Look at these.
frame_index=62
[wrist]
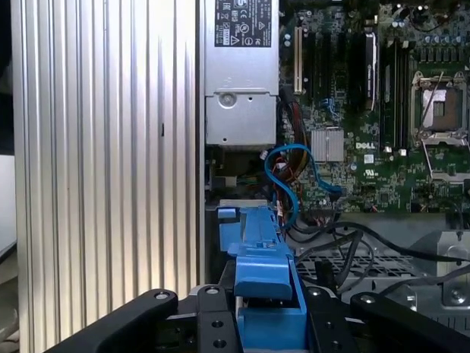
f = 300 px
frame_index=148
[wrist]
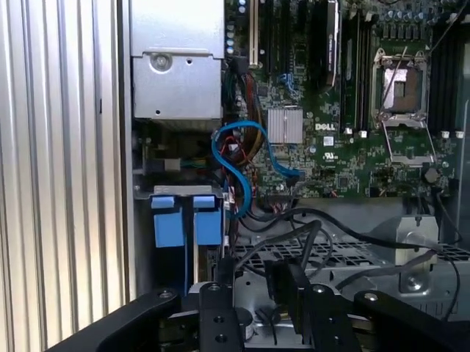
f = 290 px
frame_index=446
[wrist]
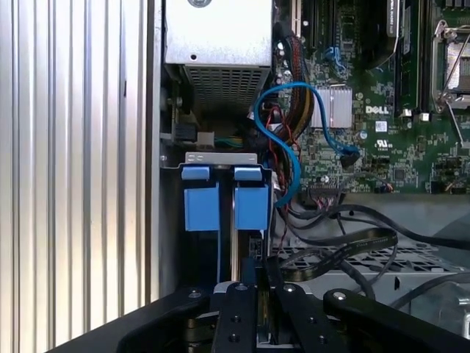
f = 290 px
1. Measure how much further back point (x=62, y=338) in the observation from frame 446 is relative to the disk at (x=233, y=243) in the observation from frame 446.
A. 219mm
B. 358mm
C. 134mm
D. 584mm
C
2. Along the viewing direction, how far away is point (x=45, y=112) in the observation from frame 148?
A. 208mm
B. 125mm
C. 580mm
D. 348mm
D
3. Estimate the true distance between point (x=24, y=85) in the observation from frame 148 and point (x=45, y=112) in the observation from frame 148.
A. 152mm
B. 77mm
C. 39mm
C
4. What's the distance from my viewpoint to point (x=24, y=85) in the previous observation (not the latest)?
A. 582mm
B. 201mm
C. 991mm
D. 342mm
D
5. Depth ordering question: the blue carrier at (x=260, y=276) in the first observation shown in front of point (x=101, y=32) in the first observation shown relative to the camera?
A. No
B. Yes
B
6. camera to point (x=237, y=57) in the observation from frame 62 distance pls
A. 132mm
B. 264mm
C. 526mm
B
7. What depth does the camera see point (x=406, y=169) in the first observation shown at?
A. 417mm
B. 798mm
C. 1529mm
A
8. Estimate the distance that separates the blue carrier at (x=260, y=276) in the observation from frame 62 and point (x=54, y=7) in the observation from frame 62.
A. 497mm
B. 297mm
A
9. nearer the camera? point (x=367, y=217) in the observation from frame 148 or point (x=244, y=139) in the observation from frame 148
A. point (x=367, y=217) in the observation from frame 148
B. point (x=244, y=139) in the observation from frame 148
B
